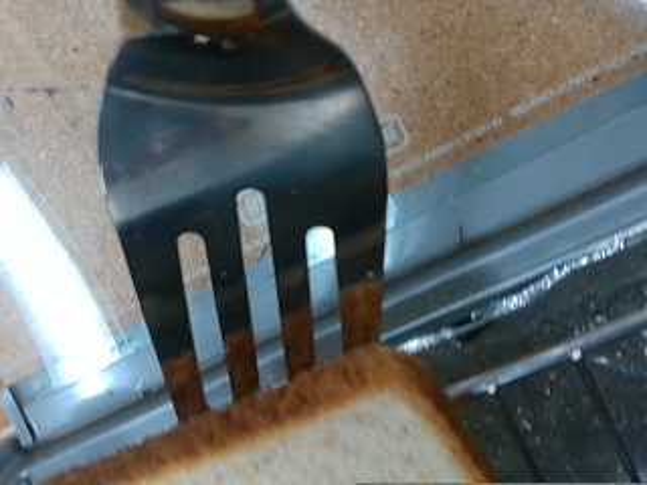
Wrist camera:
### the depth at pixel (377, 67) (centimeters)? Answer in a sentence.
From the lens, pixel (377, 67) is about 24.5 centimeters away.

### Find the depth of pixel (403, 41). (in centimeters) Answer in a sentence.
The depth of pixel (403, 41) is 24.1 centimeters.

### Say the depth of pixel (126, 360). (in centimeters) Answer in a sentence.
Along the camera's viewing axis, pixel (126, 360) is 22.0 centimeters out.

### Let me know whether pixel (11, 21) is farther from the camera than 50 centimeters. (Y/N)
N

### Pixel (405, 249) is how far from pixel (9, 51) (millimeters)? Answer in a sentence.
The vector from pixel (9, 51) to pixel (405, 249) has a length of 193 millimeters.

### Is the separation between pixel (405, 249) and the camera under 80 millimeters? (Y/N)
N

